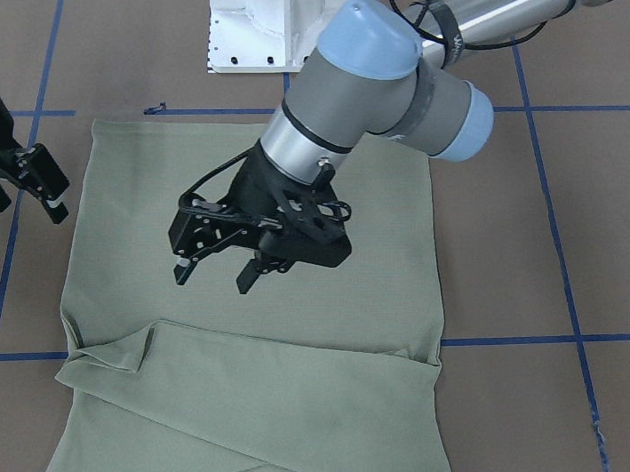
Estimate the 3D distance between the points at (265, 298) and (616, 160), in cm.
60.3
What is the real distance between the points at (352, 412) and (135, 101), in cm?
60.9
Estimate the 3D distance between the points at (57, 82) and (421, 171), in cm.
61.3
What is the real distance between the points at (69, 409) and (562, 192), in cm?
77.7
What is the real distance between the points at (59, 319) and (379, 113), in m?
0.557
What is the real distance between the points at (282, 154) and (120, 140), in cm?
52.6
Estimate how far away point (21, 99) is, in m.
0.982
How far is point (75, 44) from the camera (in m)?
1.028
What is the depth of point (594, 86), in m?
1.058
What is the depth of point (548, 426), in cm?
80.8
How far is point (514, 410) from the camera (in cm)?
81.2
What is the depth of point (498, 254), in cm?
90.8
